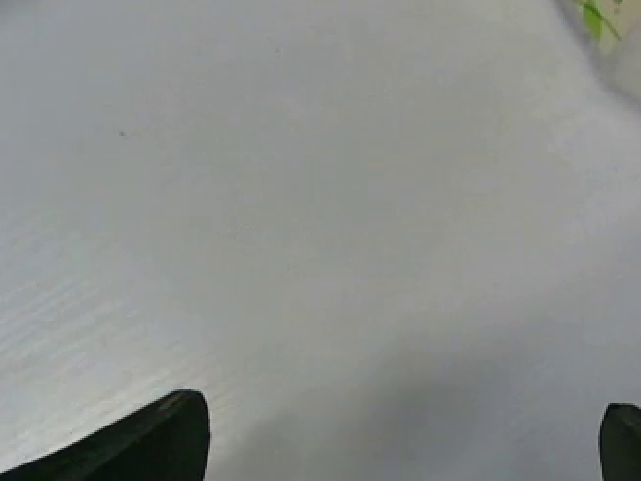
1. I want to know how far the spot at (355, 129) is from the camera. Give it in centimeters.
Approximately 28.4 centimeters.
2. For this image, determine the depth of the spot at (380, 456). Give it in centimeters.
Maybe 25.3 centimeters.
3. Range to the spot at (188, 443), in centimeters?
14.2 centimeters from the camera.
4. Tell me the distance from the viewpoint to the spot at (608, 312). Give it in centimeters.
I'd say 27.2 centimeters.
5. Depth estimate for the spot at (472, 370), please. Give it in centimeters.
I'd estimate 26.3 centimeters.
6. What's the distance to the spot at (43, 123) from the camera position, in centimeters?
Depth: 27.7 centimeters.
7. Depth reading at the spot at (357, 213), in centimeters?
Its depth is about 27.6 centimeters.
